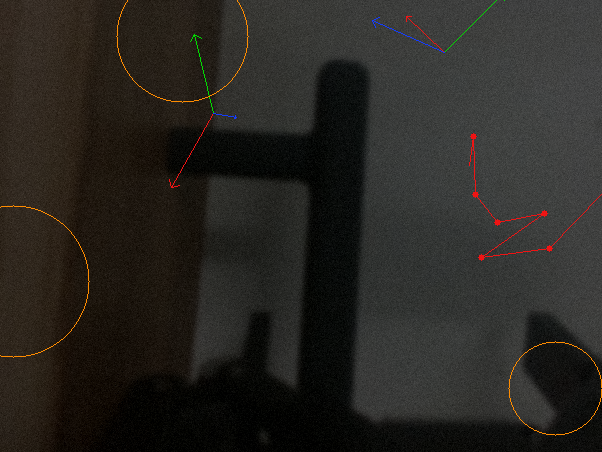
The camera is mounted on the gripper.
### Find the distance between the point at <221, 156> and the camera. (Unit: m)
0.141 metres

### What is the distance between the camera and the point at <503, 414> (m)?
0.220 metres

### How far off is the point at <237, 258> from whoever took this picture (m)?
0.235 metres

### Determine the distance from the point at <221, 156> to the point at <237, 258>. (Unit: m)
0.100 metres

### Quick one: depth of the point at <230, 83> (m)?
0.244 metres

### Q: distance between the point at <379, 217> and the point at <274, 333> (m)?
0.064 metres

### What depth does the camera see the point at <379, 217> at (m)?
0.232 metres

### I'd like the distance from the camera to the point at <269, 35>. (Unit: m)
0.244 metres

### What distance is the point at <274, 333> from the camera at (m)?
0.230 metres

